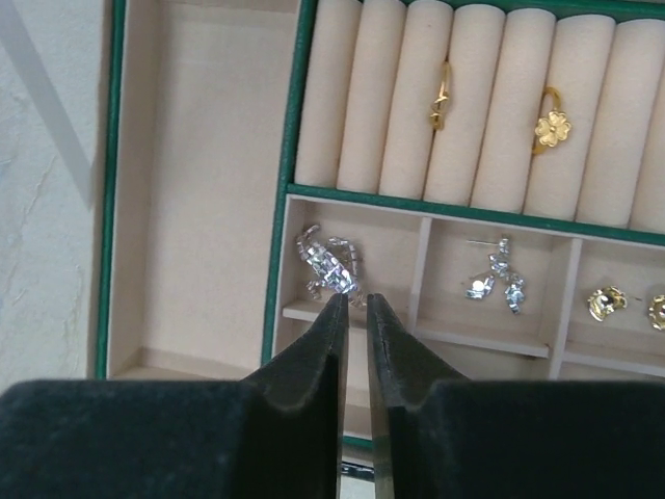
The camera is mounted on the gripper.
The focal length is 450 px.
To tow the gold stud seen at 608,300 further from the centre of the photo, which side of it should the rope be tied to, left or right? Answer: right
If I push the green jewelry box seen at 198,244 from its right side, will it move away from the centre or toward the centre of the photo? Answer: away from the centre
